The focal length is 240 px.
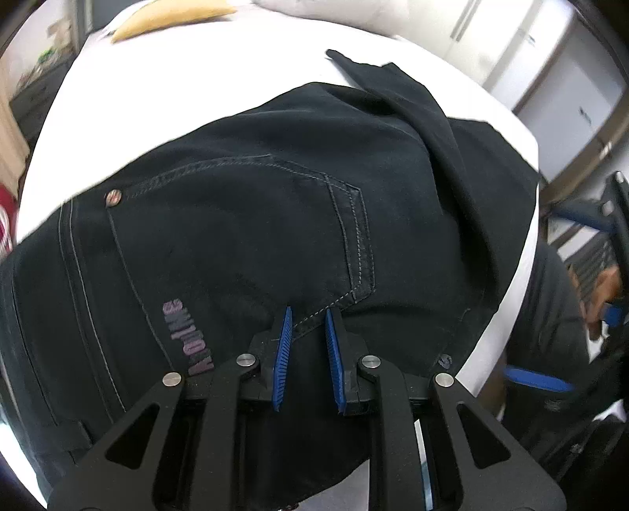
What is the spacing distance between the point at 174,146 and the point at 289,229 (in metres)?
0.10

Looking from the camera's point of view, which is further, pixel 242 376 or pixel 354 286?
pixel 354 286

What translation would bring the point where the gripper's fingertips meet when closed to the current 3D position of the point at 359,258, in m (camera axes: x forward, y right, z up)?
(0.007, 0.029, 0.033)

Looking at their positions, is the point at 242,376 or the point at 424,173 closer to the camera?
the point at 242,376

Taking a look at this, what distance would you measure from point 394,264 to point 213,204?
11.2 cm

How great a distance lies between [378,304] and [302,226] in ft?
0.20

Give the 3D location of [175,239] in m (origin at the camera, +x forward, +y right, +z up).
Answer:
(0.116, -0.070, 0.009)

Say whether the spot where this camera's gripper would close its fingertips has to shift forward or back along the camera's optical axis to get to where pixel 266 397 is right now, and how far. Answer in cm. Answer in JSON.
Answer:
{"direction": "back", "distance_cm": 6.5}

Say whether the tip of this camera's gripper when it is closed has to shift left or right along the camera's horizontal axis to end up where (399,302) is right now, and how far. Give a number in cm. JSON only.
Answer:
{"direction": "right", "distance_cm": 5.4}

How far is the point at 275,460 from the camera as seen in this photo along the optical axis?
0.297 feet

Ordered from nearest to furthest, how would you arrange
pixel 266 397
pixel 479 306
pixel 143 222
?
pixel 266 397 → pixel 143 222 → pixel 479 306

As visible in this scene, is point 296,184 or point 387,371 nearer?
point 387,371

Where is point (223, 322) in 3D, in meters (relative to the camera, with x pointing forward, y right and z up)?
(0.111, -0.041, -0.032)

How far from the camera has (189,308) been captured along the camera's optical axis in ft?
0.35

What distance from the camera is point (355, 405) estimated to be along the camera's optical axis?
0.210ft

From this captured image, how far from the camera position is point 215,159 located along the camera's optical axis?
0.455 feet

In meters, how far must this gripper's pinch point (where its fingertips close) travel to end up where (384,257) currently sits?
0.06

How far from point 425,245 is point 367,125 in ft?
0.34

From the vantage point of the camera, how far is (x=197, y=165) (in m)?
0.13

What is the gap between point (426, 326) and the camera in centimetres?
13.9

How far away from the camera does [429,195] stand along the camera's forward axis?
16.8 centimetres

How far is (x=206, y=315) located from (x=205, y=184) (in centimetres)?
7.4

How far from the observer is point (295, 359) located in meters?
0.11

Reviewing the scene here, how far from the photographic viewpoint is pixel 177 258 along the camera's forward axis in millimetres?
113

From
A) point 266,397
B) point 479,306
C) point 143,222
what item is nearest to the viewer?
point 266,397

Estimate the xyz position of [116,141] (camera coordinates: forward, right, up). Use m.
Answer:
(0.183, -0.209, 0.124)

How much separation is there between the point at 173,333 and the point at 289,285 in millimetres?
64
